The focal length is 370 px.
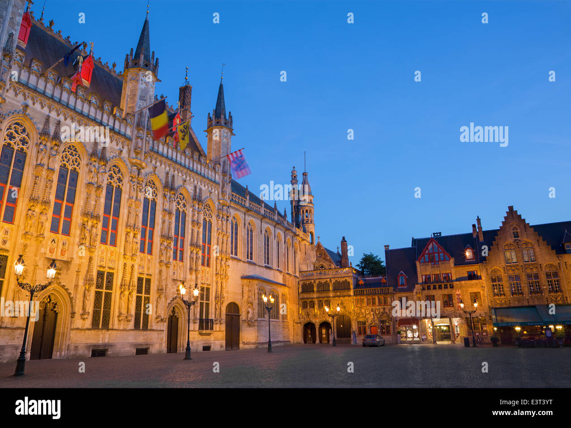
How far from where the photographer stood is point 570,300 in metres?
39.7

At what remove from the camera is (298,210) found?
66.1 meters

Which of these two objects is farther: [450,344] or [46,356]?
[450,344]

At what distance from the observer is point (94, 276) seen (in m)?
25.0

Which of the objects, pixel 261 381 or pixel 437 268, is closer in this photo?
pixel 261 381

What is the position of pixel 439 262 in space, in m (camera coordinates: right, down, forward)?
(19.82, 6.25, 47.37)

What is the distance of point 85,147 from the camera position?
26.1 metres

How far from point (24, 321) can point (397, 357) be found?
21.3m

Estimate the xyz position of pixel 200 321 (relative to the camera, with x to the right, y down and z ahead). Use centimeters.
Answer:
(-772, 977, 3344)

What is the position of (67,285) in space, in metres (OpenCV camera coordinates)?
(-13.97, 4.60, 23.47)

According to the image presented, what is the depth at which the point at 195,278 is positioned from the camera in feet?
110

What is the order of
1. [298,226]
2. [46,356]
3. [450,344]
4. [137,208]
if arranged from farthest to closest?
[298,226]
[450,344]
[137,208]
[46,356]

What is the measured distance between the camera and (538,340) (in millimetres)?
30515

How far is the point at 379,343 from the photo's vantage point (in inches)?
1513

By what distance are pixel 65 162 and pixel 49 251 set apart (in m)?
6.24

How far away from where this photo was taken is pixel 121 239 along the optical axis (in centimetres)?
2757

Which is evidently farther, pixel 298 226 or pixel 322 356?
pixel 298 226

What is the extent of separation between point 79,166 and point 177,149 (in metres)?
9.78

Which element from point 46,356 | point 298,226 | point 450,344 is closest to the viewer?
point 46,356

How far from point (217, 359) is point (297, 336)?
3146 centimetres

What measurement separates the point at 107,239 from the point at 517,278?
43.3 metres

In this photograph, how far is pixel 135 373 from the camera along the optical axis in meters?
14.1

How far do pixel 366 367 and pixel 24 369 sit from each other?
13.6m
